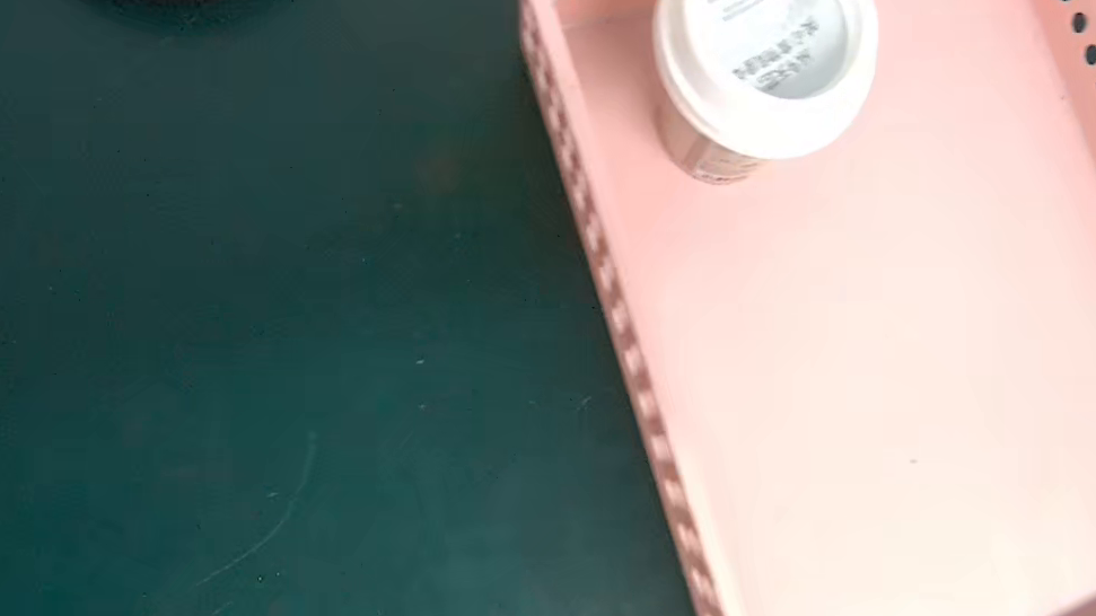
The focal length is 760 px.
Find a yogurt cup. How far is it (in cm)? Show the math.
Position in the image: (768, 8)
Edge pixels: (656, 55), (876, 45)
Size in the image = sqrt((876 - 656)^2 + (55 - 45)^2) = 220 px
Real size ≈ 6.9 cm
Depth = focal length * real size / size in the image = 760 * 6.9 / 220 = 23.8 cm
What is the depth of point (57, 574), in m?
0.239
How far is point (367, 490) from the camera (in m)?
0.261
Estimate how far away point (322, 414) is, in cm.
26.3
